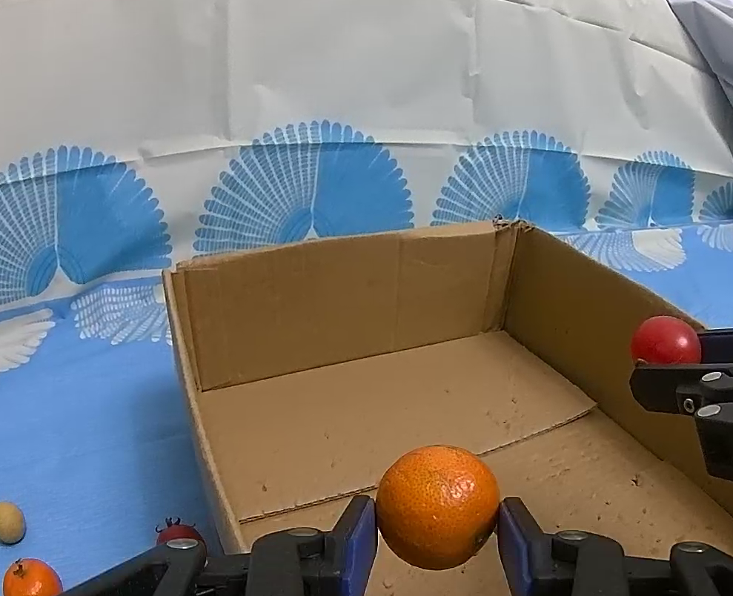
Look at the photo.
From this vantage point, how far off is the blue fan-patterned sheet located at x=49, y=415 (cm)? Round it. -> Somewhere near 41 cm.
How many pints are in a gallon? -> There are eight pints in a gallon.
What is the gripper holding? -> An orange citrus fruit.
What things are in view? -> Cardboard box, several small fruits, patterned cloth, grippers.
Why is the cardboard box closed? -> It isn't; the box is open.
